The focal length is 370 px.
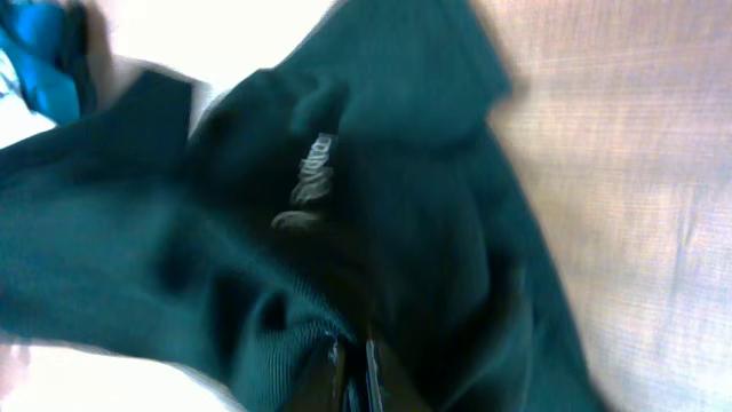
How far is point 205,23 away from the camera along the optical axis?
1.248ft

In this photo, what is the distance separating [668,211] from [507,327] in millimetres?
104

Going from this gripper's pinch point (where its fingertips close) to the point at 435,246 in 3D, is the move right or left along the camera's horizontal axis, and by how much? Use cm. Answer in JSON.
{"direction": "right", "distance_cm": 4.7}

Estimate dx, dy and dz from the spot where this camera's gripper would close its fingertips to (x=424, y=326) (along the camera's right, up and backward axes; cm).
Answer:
(3.9, -4.1, -13.5)

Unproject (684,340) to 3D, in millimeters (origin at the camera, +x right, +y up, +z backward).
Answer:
(166, -70, -190)

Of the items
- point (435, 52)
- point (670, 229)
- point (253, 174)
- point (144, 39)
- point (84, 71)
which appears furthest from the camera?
point (84, 71)

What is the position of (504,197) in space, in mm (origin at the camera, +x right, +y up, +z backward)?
(88, 5, -228)

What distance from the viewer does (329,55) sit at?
282 mm

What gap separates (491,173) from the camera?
0.762 ft

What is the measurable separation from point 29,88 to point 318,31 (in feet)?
1.281

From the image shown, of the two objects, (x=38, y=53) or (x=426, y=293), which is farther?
(x=38, y=53)

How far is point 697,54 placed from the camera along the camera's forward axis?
7.23 inches

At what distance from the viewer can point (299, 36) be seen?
31.5cm

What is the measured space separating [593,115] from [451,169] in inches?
3.34

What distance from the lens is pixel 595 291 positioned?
20.9 cm

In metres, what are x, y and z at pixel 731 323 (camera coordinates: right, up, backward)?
(0.181, -0.058, -0.181)

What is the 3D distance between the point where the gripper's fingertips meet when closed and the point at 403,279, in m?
0.146

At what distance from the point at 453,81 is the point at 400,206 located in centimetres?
8.8

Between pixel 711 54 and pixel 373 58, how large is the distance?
18.6cm

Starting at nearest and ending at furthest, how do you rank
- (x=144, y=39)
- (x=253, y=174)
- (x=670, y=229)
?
(x=670, y=229) → (x=253, y=174) → (x=144, y=39)

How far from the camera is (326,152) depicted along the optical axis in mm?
283

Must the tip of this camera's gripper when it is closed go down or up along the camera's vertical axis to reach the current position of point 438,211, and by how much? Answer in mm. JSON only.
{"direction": "up", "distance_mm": 31}

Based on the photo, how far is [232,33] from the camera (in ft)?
1.179

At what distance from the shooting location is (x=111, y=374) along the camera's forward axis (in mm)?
510

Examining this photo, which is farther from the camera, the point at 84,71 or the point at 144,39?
the point at 84,71

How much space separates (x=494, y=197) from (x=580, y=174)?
0.159ft

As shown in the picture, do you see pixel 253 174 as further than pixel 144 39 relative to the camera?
No
